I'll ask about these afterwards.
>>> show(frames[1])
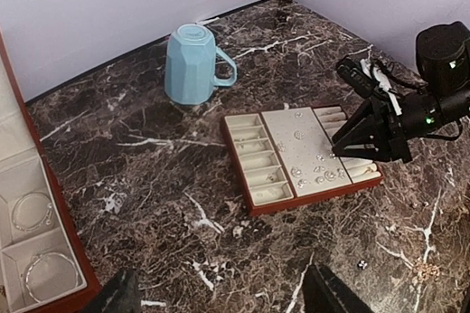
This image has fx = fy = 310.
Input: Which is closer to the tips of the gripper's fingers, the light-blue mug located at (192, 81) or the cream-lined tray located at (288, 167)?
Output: The cream-lined tray
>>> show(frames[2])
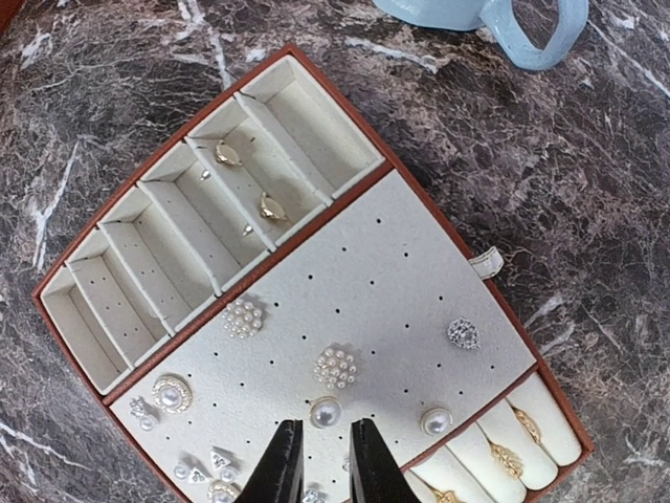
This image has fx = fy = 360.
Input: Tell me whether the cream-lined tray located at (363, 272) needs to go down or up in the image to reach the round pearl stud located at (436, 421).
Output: Down
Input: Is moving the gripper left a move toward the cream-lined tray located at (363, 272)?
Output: No
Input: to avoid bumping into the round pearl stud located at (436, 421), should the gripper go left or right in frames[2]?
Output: Left
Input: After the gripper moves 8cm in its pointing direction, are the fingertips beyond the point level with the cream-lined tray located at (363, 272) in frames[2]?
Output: Yes
